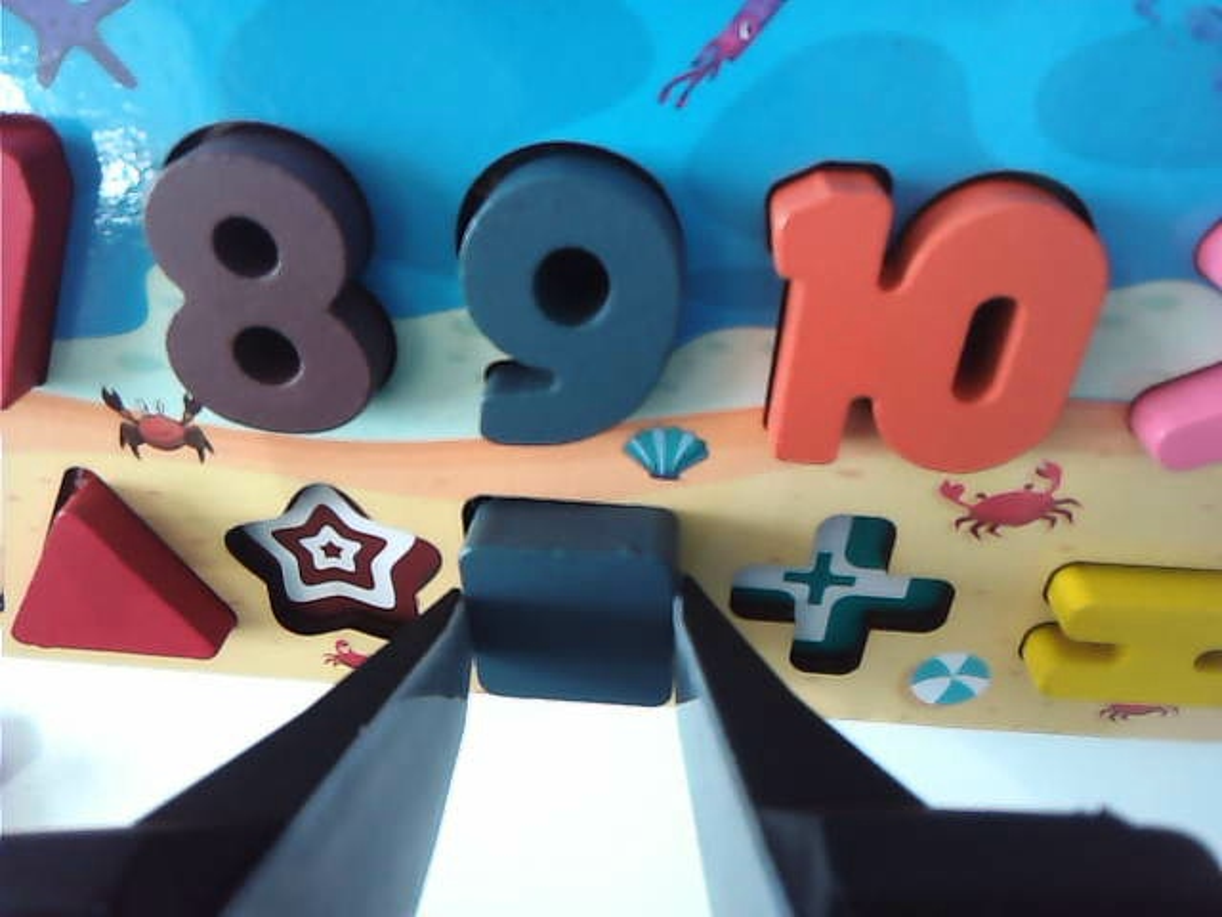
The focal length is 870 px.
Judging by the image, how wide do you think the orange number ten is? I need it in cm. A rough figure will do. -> 4cm
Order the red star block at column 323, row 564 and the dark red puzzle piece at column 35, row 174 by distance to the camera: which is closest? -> the dark red puzzle piece
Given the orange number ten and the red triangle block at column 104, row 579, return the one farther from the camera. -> the red triangle block
